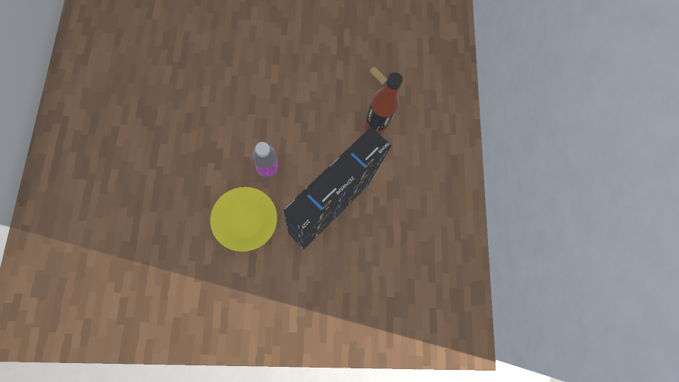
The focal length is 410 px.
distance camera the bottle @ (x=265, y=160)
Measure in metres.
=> 0.884 m
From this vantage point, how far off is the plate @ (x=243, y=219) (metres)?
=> 0.952 m
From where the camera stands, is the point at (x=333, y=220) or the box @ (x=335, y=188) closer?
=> the box @ (x=335, y=188)
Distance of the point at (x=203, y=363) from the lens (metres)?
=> 0.871 m
